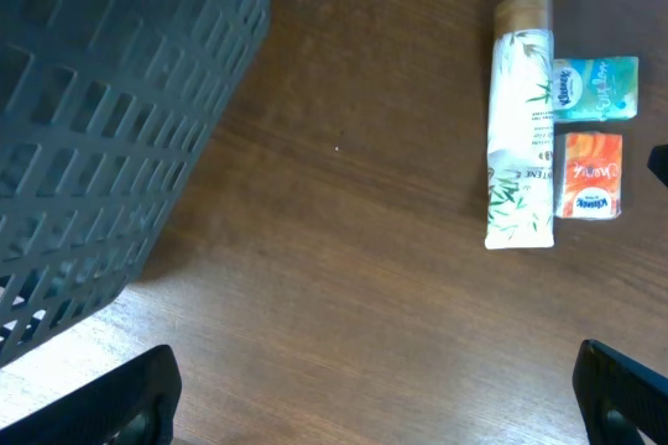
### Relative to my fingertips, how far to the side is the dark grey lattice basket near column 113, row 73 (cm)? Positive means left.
13.3

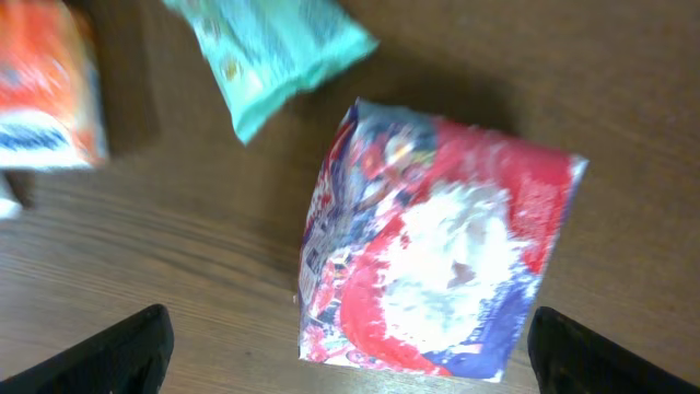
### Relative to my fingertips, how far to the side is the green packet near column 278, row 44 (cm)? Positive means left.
2.9

